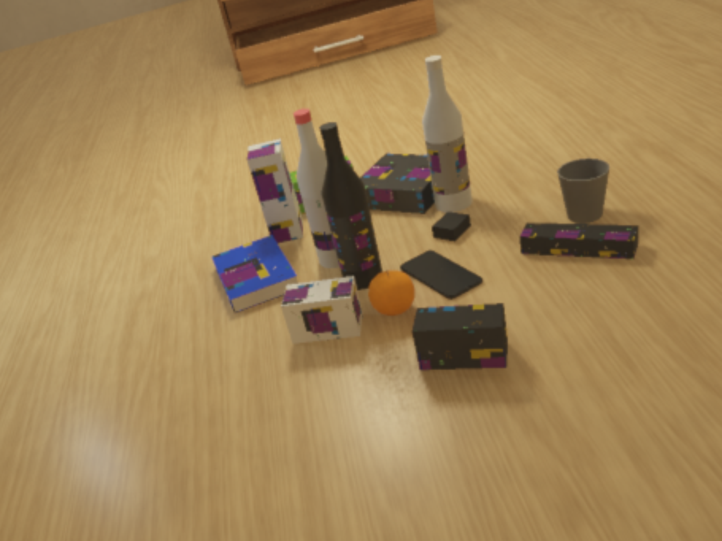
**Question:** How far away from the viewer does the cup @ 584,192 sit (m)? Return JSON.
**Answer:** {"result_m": 1.40}

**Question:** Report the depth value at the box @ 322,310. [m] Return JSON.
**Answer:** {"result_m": 1.26}

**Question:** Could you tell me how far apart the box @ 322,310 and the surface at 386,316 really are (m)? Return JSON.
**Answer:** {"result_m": 0.12}

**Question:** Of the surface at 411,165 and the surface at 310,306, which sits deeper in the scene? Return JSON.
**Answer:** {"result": "surface at 411,165"}

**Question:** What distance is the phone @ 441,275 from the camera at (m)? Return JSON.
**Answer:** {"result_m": 1.38}

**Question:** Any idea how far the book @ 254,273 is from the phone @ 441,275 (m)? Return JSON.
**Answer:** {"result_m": 0.36}

